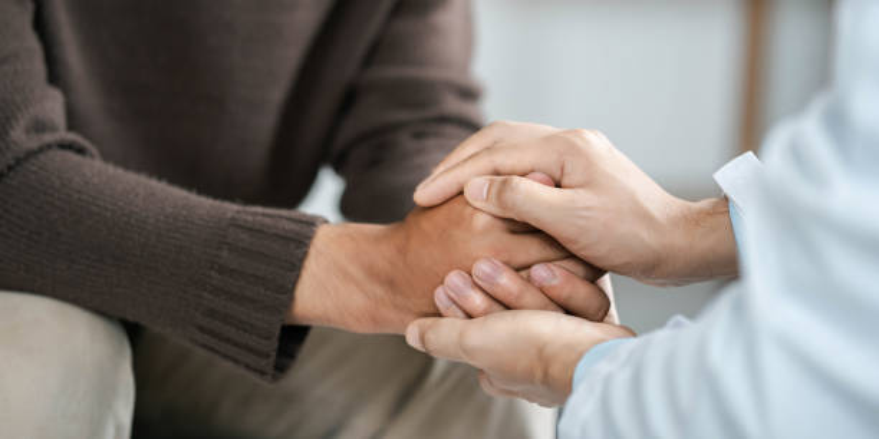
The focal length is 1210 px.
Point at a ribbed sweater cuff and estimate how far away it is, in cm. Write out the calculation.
Position in the image: (256, 290)
Endpoints: (242, 366), (270, 210)
Span in the image = √((270 - 242)² + (366 - 210)²) = 158 px
True span ≈ 9.2 cm
Distance = focal length · true span / span in the image = 1210 · 9.2 / 158 = 70.5 cm
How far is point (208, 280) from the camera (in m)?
0.694
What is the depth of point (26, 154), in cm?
70.2
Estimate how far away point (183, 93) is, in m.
0.885
